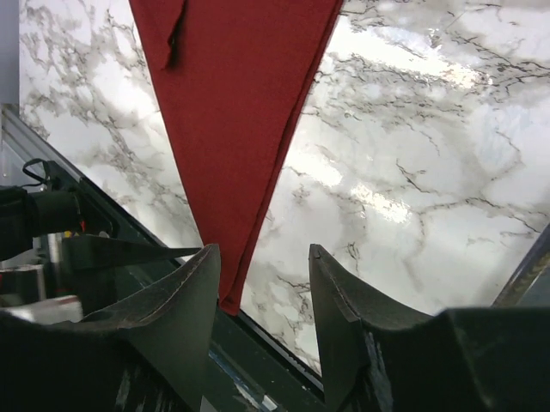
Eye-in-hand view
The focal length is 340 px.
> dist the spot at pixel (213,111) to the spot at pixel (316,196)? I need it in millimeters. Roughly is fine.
Taking depth into account, the spot at pixel (213,111) and the spot at pixel (316,196) are 131 millimetres apart.
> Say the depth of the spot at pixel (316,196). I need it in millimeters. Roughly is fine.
The distance between the lens and the spot at pixel (316,196) is 271 millimetres.
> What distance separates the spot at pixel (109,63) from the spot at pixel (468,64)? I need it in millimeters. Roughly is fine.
The spot at pixel (109,63) and the spot at pixel (468,64) are 387 millimetres apart.
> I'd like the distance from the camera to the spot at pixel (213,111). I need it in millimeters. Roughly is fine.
The camera sees the spot at pixel (213,111) at a depth of 316 millimetres.
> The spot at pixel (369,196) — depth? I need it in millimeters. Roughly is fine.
From where the picture was taken, the spot at pixel (369,196) is about 246 millimetres away.
